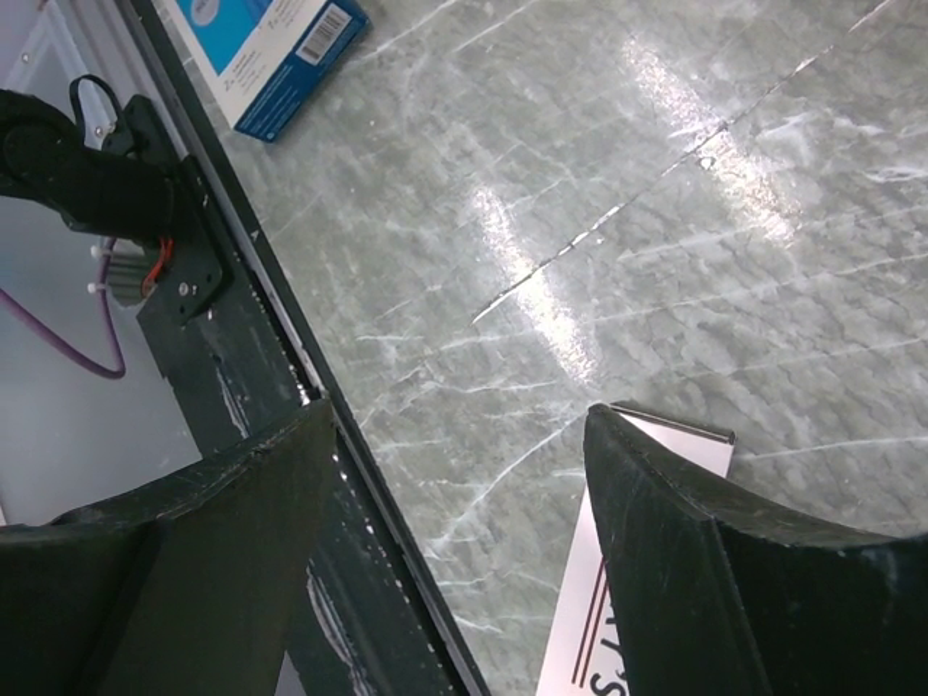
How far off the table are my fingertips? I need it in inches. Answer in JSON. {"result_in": 6.4}
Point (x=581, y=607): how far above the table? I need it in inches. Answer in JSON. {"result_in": 1.4}
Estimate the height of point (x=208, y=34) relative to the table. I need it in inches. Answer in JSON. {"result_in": 1.3}
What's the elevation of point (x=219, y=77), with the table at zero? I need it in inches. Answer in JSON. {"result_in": 1.4}
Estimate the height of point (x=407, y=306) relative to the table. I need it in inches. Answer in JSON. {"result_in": 0.0}
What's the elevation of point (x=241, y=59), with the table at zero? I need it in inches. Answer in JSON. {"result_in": 1.4}
